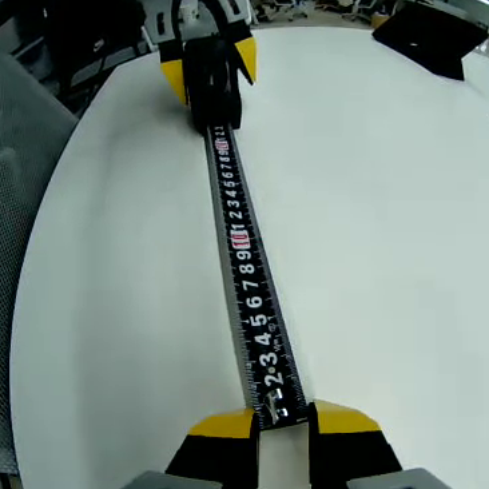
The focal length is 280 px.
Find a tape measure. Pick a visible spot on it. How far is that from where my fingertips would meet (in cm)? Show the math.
Where the fingertips would meet: at (283, 404), depth ≈ 12.5 cm
Tape measure: at (262, 348), depth ≈ 13.1 cm
Ahead = object depth − fingertip depth = 13.1 − 12.5 = 0.6 cm
Right of the fingertips ≈ -1.0 cm
Down from the fingertips ≈ -2.7 cm
Straight-line distance = √(ahead² + right² + down²) = √(0.6² + (-1.0)² + (-2.7)²) = 2.9 cm
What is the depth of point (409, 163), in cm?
21.0
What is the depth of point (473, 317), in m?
0.144
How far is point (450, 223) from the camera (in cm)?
17.8
